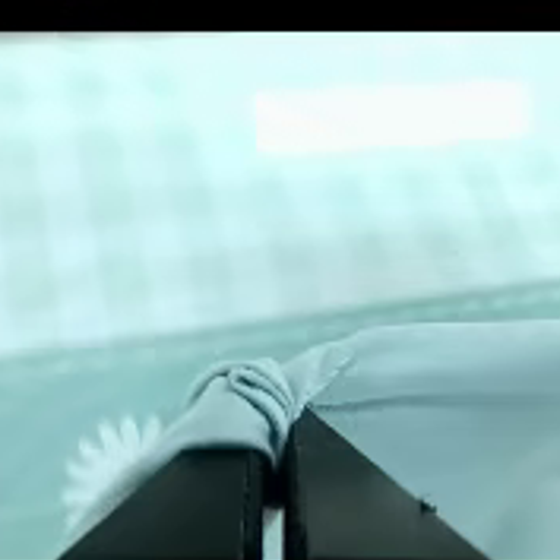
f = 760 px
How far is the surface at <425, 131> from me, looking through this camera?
around 83.3 centimeters
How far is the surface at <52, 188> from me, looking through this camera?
around 70.1 centimeters
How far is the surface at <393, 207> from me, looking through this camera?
around 77.1 centimeters
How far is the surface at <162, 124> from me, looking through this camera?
around 76.5 centimeters
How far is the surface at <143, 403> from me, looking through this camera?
around 61.2 centimeters
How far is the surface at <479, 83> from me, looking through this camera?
around 88.6 centimeters
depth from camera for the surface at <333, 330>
around 68.5 centimeters
